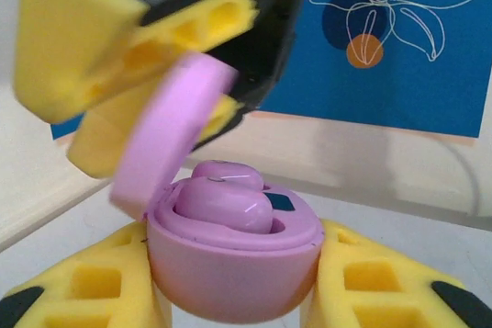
Operator: how long is the pink glossy plastic earbud @ (208, 199)
(Unit: inches) Tell me briefly.
Robot: Looks like 0.8 inches.
Operator: Need depth of the pink charging case @ (227, 275) from the camera. (Unit: inches) Tell me briefly.
Robot: 2.5 inches from the camera.
Operator: please estimate depth for the lid @ (139, 186)
(Unit: inches) Tell me briefly.
Robot: Its depth is about 3.0 inches.
